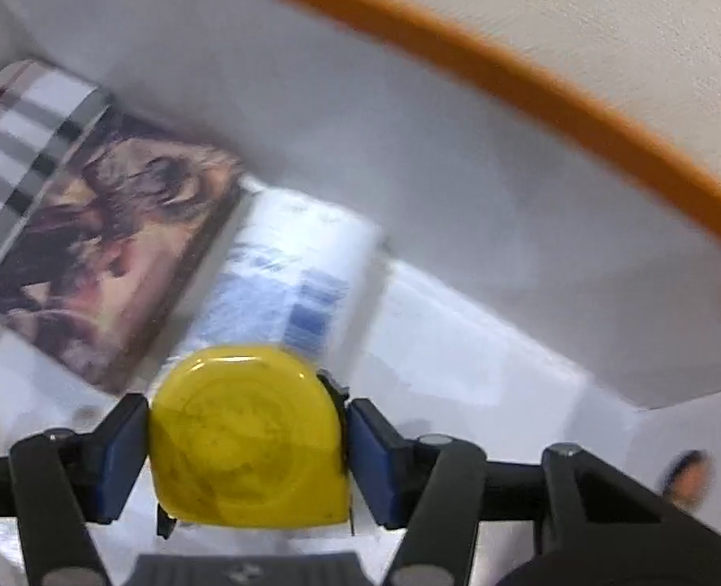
Query: At which pixel can you see a picture box, and how far away, in centimetres?
Result: column 117, row 243, 16.4 cm
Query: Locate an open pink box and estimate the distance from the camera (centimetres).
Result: Not in frame
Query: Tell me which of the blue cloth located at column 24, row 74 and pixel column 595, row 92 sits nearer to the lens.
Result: No blue cloth in view
